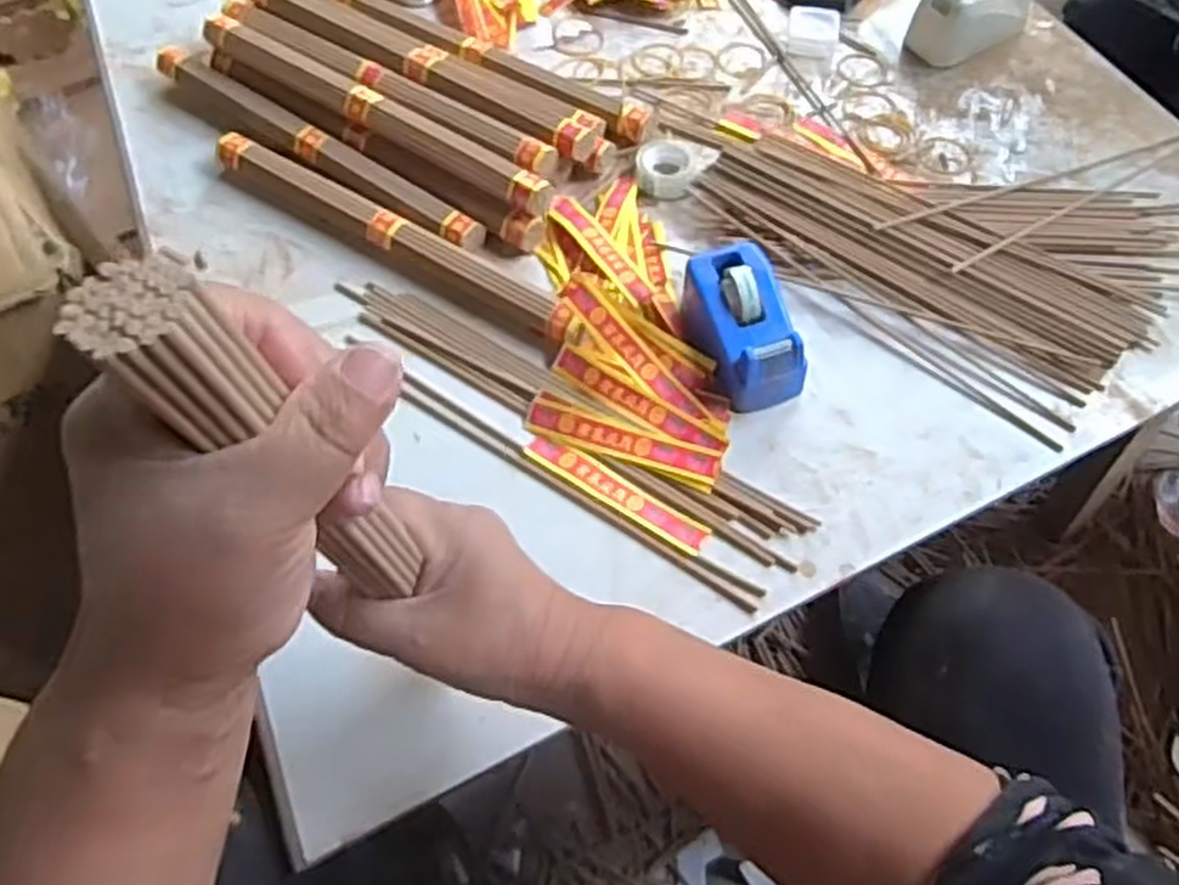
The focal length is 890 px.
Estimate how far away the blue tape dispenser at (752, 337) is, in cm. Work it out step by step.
Edges: (707, 250), (770, 408)
Real size ≈ 11.1 cm
Size in the image = √((770 − 707)² + (408 − 250)²) = 170 px
Distance from the camera = focal length × real size ÷ size in the image = 890 × 11.1 ÷ 170 = 58.1 cm
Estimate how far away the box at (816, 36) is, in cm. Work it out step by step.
Edges: (787, 33), (840, 33)
Real size ≈ 4.8 cm
Size in the image = 840 − 787 = 53 px
Distance from the camera = focal length × real size ÷ size in the image = 890 × 4.8 ÷ 53 = 80.6 cm
